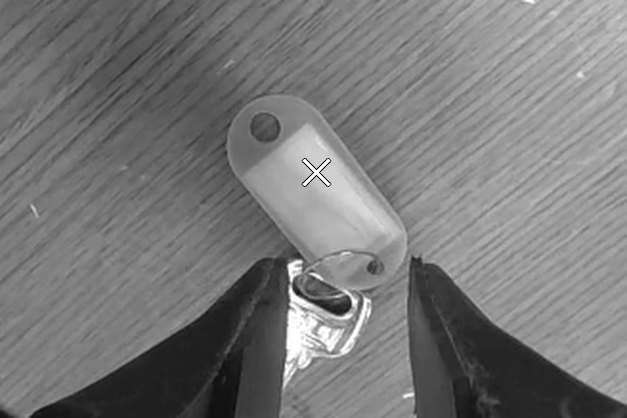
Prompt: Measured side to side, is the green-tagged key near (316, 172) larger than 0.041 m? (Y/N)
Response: N.

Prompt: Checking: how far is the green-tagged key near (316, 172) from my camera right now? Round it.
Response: Estimated at 0.15 m.

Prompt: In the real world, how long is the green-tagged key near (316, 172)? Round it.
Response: I'd put the green-tagged key near (316, 172) at 0.05 m.

